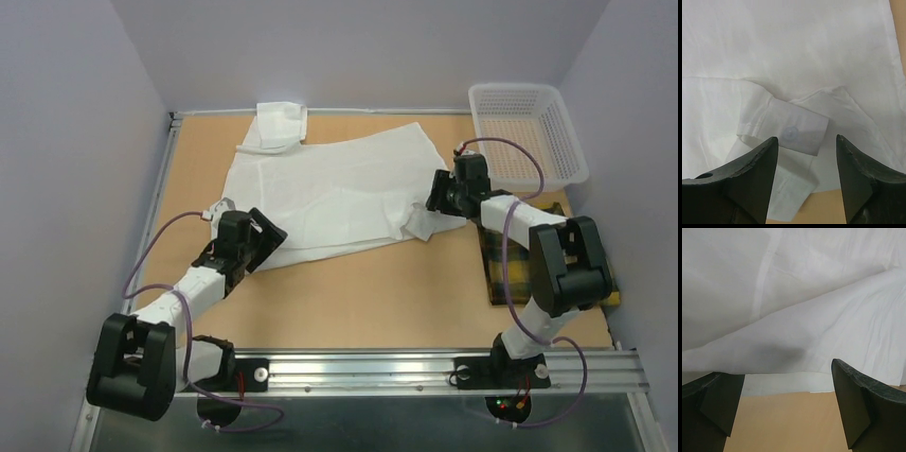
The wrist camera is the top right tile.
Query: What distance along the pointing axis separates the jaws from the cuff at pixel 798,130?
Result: That'd be 1.7 cm.
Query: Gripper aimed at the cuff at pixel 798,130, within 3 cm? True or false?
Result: true
